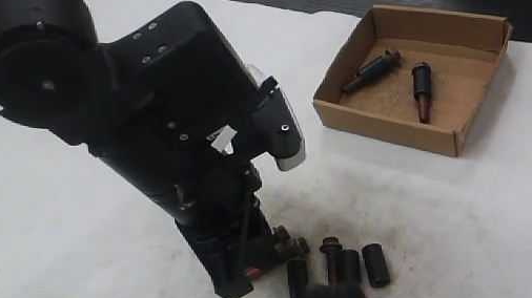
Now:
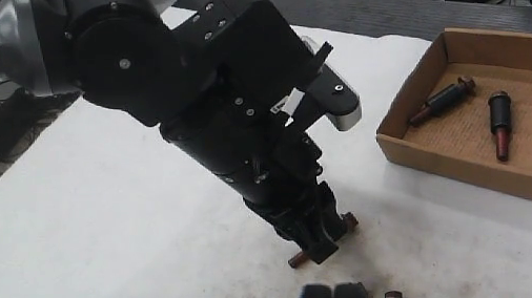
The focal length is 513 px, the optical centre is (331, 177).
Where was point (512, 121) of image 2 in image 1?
[432, 88]
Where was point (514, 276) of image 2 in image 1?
[434, 219]
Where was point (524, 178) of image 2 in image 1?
[441, 136]
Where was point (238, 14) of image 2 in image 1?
moved
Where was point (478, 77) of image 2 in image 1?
[403, 50]
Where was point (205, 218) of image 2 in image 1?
hidden
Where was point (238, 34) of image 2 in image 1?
moved
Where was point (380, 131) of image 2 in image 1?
[316, 97]
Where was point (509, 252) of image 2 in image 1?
[429, 200]
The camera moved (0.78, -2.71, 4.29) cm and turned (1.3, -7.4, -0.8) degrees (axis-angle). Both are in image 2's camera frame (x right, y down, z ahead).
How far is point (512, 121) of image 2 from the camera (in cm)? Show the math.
Match in image 1: (432, 88)
Lens distortion: small
Without the rotation = (432, 88) rotated by (-1.3, 7.4, 0.8) degrees = (504, 99)
Parallax in y = 99 − 121 = -22 px
Pixels from centre = 99 − 177 = -78 px
Depth = (focal length × move down − pixels from centre × move ahead) / parallax = (513 × (-2.71) − (-78) × 4.29) / (-22) = (-1390.23 − (-334.62)) / (-22) = -1055.61 / (-22) = 48.0 cm
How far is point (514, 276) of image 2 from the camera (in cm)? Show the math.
Match in image 1: (434, 219)
Lens distortion: small
Without the rotation = (434, 219) rotated by (-1.3, 7.4, 0.8) degrees = (505, 234)
Parallax in y = 234 − 276 = -42 px
Pixels from centre = 234 − 177 = 57 px
Depth = (focal length × move down − pixels from centre × move ahead) / parallax = (513 × (-2.71) − 57 × 4.29) / (-42) = (-1390.23 − 244.53) / (-42) = -1634.76 / (-42) = 38.9 cm
